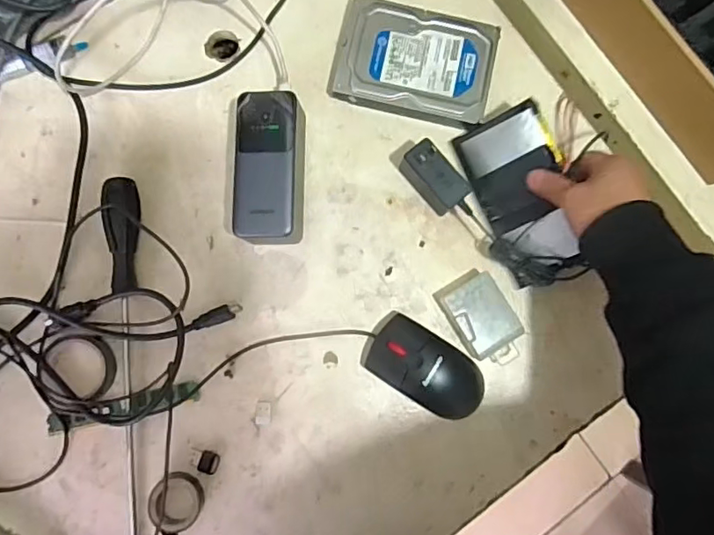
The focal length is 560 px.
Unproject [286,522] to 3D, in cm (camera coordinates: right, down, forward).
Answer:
(-6.2, 22.3, 50.0)

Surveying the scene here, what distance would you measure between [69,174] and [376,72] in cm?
29.7

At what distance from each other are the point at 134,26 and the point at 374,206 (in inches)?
11.29

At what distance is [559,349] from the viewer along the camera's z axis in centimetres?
52.8

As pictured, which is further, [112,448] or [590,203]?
[112,448]

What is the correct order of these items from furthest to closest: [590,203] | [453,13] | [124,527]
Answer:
[453,13] > [124,527] > [590,203]

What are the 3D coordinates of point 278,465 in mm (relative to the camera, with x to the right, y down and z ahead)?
(-70, 176, 504)

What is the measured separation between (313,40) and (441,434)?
391mm

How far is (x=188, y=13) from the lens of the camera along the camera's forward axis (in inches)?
20.78

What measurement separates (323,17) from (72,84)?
241 mm

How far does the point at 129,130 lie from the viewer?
0.517 m

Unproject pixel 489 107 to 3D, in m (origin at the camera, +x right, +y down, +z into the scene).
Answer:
(0.126, -0.152, 0.528)

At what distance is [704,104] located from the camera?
49.8 centimetres

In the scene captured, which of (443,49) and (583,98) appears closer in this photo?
(443,49)

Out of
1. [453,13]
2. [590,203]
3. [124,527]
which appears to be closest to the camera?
[590,203]

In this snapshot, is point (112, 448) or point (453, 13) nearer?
point (112, 448)

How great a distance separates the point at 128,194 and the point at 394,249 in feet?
0.801

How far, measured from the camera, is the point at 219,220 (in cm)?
52.4

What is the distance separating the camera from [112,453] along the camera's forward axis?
1.628ft

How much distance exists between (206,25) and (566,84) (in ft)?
1.204

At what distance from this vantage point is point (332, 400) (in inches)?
20.27

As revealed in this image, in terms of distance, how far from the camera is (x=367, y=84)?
1.689ft

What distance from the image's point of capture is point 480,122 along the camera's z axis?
1.717ft
